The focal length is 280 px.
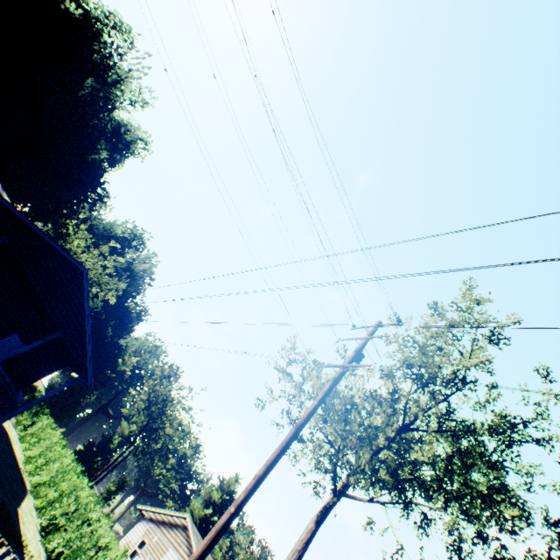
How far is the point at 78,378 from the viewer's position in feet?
47.4

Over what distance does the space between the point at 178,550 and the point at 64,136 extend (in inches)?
1950

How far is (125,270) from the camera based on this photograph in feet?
235

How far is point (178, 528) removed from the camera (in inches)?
963

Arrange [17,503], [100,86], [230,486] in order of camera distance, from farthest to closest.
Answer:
[230,486] > [100,86] > [17,503]

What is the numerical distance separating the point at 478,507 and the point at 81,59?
66.6 metres

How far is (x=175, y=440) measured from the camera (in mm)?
54688

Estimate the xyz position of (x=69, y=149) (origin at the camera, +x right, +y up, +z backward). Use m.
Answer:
(-31.94, 19.86, -42.50)

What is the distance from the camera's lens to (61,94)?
121ft

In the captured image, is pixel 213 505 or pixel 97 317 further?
pixel 213 505

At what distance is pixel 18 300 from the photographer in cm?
1678

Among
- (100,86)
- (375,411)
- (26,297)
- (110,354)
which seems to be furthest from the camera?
(110,354)

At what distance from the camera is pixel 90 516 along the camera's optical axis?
1399 cm

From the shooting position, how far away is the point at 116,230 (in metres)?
69.0

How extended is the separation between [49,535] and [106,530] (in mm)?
3258

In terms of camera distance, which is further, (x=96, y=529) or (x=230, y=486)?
(x=230, y=486)

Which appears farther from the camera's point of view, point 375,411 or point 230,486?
point 230,486

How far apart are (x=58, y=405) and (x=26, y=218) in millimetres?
76464

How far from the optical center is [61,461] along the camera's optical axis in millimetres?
19469

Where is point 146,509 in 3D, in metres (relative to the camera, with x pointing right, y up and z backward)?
(-13.02, -22.40, -27.31)

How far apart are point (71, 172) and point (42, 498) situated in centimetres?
4765

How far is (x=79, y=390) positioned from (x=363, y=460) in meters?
83.9

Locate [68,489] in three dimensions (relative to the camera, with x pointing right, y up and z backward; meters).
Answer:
(-12.42, -12.31, -16.45)
